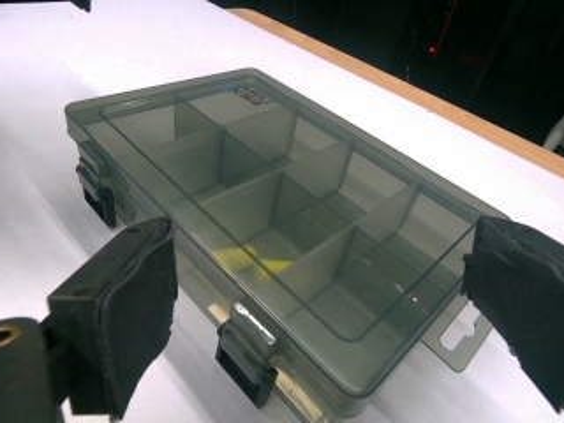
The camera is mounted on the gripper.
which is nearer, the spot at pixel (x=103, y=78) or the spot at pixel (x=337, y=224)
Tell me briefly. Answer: The closer one is the spot at pixel (x=337, y=224).
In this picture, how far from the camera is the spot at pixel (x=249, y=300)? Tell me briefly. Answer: Roughly 12.9 centimetres.
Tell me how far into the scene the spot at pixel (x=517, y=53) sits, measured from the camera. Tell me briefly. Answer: 163.8 centimetres, roughly.
